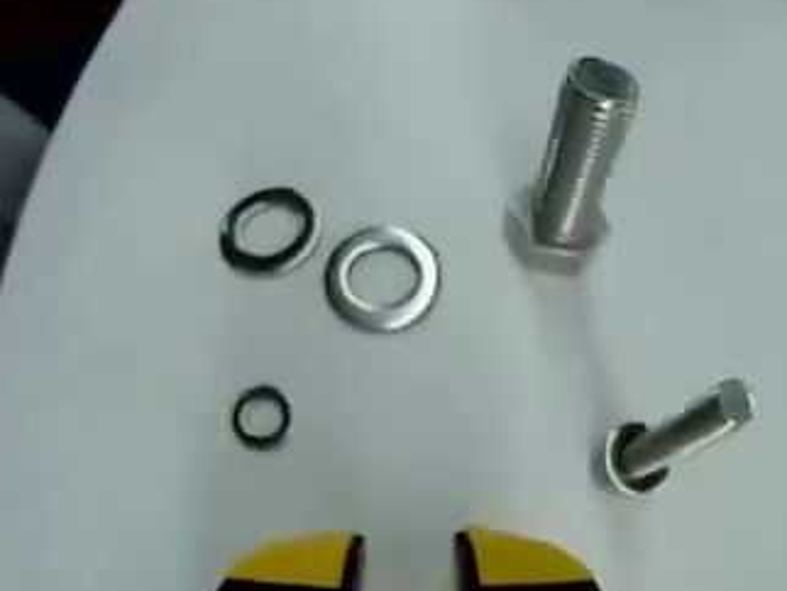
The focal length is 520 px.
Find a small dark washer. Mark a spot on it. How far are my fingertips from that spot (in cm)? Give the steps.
Where the fingertips would meet: pixel (405, 542), depth ≈ 12.5 cm
Small dark washer: pixel (260, 418), depth ≈ 14.5 cm
Forward = object depth - fingertip depth = 14.5 - 12.5 = 2.0 cm
Right of the fingertips ≈ -4.2 cm
Down from the fingertips ≈ -2.9 cm
Distance = √(forward² + right² + down²) = √(2.0² + (-4.2)² + (-2.9)²) = 5.5 cm
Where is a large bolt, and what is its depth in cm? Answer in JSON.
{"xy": [578, 162], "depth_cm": 12.4}
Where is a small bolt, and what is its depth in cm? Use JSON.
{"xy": [675, 433], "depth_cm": 9.5}
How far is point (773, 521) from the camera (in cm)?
11.7
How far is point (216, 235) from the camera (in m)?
0.177
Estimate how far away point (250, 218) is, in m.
0.179
